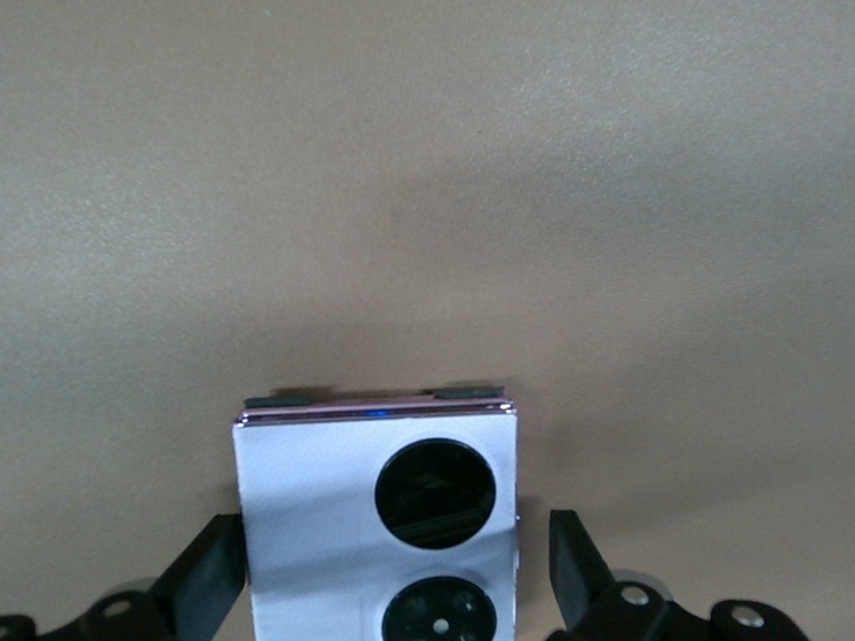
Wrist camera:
Q: State the up/down offset of the lilac-white phone at column 314, row 514 from the gripper's pointing line in the gripper frame. Use millimeters.
A: About 14 millimetres up.
Q: Range to the lilac-white phone at column 314, row 514? Use millimeters.
A: Looks like 137 millimetres.
Q: How far across, left or right, is the lilac-white phone at column 314, row 514 from the jaws? Use millimeters.
A: That's 21 millimetres to the left.
